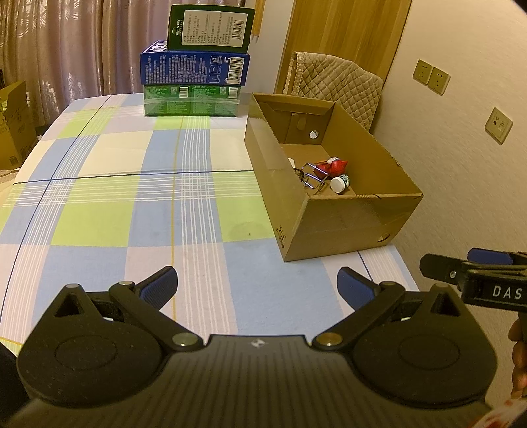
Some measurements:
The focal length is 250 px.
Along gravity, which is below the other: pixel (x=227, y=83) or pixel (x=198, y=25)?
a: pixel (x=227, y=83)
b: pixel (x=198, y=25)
a
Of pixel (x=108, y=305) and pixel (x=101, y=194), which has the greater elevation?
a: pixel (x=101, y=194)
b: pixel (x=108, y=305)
b
